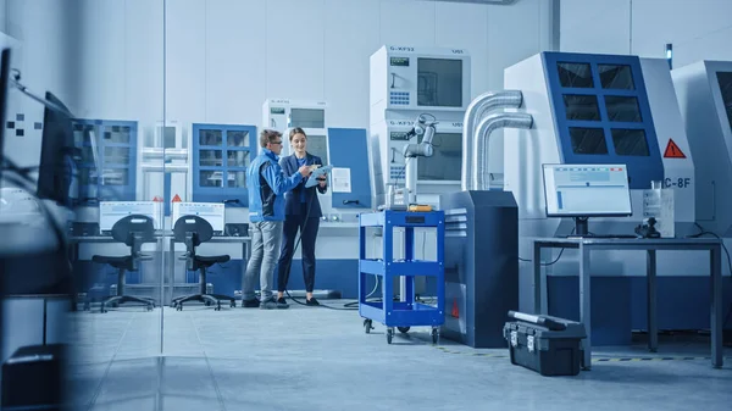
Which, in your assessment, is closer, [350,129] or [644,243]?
[644,243]

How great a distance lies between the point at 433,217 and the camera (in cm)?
457

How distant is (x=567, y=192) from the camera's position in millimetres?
4277

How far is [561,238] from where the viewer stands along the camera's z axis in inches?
160

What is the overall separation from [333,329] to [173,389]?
7.36ft

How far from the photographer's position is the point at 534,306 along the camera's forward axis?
4.49 m

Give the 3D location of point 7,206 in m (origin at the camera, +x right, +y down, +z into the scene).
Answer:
(-0.41, 0.00, 0.89)

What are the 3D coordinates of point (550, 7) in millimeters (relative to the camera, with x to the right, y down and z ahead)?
(2358, -2522, 9891)

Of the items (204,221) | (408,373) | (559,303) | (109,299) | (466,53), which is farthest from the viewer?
(466,53)

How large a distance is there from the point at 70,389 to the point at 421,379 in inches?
105

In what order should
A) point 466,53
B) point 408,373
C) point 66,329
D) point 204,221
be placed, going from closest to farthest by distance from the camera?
point 66,329, point 408,373, point 204,221, point 466,53

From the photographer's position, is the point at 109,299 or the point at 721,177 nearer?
the point at 109,299

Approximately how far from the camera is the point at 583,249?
373 cm

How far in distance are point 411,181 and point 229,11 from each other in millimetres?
4659

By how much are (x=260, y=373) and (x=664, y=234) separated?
227cm

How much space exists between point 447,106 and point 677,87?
2764 millimetres

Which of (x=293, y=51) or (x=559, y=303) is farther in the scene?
(x=293, y=51)

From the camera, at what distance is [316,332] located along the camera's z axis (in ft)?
16.7

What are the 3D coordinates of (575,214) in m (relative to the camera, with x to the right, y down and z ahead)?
(1.15, 0.05, 4.25)

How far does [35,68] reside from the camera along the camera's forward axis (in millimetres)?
859

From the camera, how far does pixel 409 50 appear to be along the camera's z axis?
760 centimetres

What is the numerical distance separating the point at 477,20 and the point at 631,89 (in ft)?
16.0

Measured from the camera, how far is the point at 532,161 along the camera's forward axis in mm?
4984
